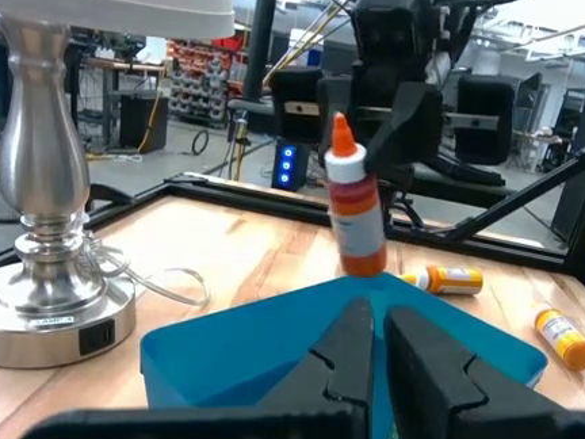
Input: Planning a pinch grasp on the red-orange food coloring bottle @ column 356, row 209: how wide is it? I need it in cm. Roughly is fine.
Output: about 3 cm
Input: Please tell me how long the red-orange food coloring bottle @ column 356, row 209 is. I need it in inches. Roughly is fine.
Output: about 4 in
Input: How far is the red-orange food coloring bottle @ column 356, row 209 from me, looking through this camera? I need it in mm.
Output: about 256 mm
